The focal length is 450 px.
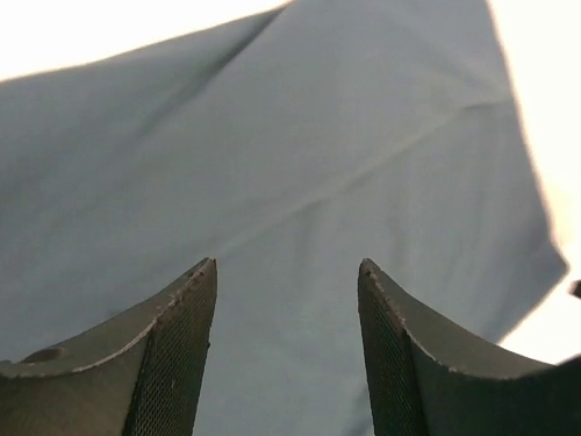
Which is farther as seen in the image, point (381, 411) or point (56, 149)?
point (56, 149)

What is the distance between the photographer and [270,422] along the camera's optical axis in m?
0.296

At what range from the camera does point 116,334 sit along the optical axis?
8.7 centimetres

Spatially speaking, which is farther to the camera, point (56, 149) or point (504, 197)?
point (504, 197)

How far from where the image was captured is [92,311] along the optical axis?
235 millimetres

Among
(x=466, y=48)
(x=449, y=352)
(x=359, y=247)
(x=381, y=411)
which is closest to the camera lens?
(x=449, y=352)

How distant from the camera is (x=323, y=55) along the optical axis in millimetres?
302

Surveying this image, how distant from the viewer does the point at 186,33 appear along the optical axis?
254 millimetres

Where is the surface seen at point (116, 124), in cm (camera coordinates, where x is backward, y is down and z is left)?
(-24.1, -4.9, 9.2)

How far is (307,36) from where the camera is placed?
0.967 ft

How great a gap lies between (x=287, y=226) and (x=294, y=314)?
0.059 metres

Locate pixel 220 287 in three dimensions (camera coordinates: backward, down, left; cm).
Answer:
(-27.1, 4.1, 4.1)

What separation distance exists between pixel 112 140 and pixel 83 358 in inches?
7.48

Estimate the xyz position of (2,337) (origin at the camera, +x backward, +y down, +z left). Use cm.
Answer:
(-21.7, 5.6, 13.5)

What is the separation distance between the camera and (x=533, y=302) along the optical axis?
447 mm

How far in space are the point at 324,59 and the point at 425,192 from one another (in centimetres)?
13.2

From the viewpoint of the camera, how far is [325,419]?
319mm

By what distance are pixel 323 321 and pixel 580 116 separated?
381mm

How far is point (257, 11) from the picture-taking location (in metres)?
0.276

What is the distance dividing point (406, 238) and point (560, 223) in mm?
230

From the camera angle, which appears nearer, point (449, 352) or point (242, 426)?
point (449, 352)

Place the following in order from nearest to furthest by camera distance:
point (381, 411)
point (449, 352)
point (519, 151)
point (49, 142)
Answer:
point (449, 352)
point (381, 411)
point (49, 142)
point (519, 151)

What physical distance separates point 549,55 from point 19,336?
0.499 meters
